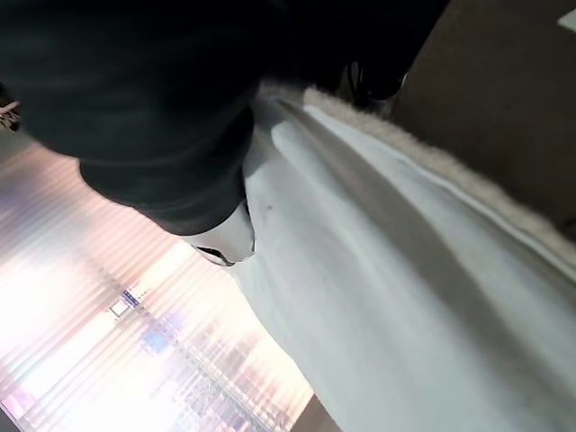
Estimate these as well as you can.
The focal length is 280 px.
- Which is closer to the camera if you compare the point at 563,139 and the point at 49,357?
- the point at 563,139
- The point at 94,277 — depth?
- 126.1 cm
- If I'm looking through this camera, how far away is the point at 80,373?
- 113.8 cm
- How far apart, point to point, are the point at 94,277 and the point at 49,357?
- 34.2 cm
